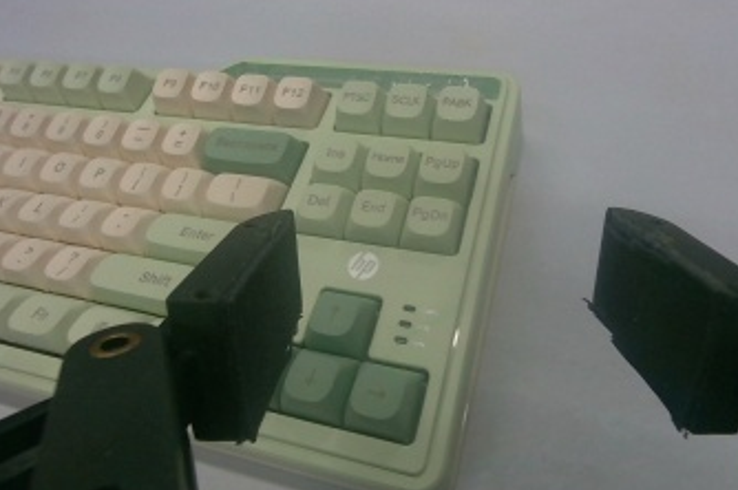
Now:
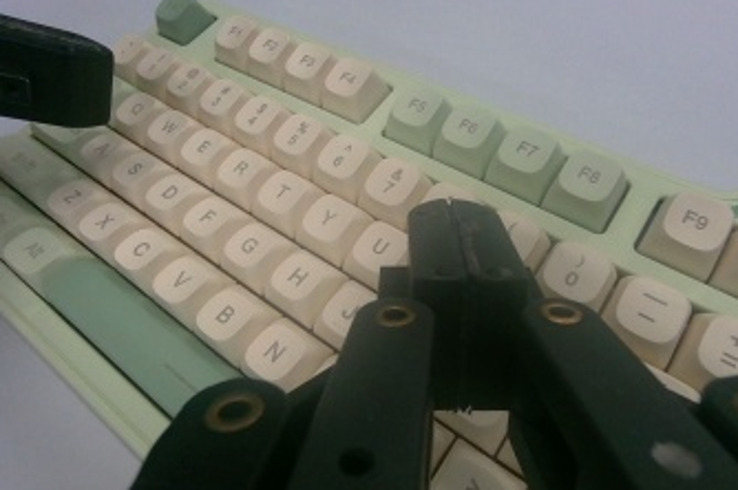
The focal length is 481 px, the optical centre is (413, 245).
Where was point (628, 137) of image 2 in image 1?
[218, 69]
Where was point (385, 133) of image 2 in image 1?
[5, 98]
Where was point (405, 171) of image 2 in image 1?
[4, 111]
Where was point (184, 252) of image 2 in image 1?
out of view
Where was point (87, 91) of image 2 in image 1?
out of view
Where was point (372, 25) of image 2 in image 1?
[42, 45]
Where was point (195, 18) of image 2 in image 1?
out of view
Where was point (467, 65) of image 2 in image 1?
[113, 54]
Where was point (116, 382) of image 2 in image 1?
out of view
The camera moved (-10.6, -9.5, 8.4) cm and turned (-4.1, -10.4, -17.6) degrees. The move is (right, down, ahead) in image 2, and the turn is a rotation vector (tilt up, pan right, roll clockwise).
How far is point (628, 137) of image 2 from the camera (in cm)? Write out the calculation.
In image 1: (218, 69)
Lens distortion: small
Corrected for the turn = (218, 69) rotated by (4.1, 10.4, 17.6) degrees = (373, 1)
Parallax in x = 373 - 628 = -255 px
Pixels from centre = 373 - 413 = -40 px
Depth = (focal length × move right - pixels from centre × move ahead) / parallax = (481 × (-10.6) - (-40) × 8.4) / (-255) = (-5098.6 - (-336)) / (-255) = -4762.6 / (-255) = 18.7 cm
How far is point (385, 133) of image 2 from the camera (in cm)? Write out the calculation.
In image 1: (5, 98)
Lens distortion: small
Corrected for the turn = (5, 98) rotated by (4.1, 10.4, 17.6) degrees = (186, -16)
Parallax in x = 186 - 385 = -199 px
Pixels from centre = 186 - 413 = -227 px
Depth = (focal length × move right - pixels from centre × move ahead) / parallax = (481 × (-10.6) - (-227) × 8.4) / (-199) = (-5098.6 - (-1906.8)) / (-199) = -3191.8 / (-199) = 16.0 cm
